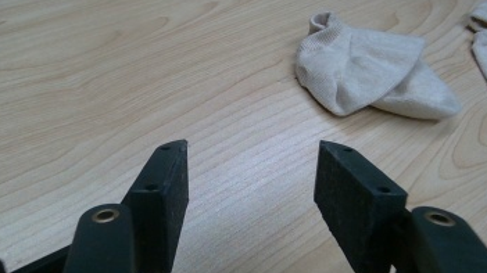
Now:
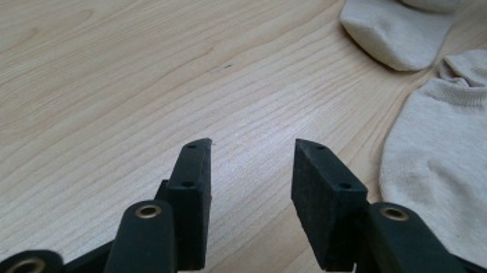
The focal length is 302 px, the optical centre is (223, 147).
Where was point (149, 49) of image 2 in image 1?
[222, 56]
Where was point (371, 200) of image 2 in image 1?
hidden
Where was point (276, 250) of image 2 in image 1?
hidden
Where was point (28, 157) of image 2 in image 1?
[119, 146]
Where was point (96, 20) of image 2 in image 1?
[172, 27]
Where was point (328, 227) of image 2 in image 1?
on the gripper
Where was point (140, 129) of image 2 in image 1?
[220, 129]
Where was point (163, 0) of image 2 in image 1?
[232, 13]
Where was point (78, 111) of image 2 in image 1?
[161, 108]
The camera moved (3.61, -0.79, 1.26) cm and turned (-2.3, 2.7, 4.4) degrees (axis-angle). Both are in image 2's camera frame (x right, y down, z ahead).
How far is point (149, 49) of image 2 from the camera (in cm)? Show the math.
Match in image 1: (222, 56)
Lens distortion: small
Without the rotation = (222, 56) rotated by (2.3, -2.7, -4.4) degrees = (200, 43)
Shift in x = 200 - 149 = 51 px
Pixels from centre = 200 - 223 = -23 px
Depth = (focal length * move right - pixels from centre * move ahead) / shift = (302 * 3.61 - (-23) * 1.26) / 51 = (1090.22 - (-28.98)) / 51 = 1119.2 / 51 = 21.9 cm
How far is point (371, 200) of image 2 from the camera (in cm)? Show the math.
Match in image 1: hidden, so can't triangulate
Estimated depth ≈ 15.5 cm
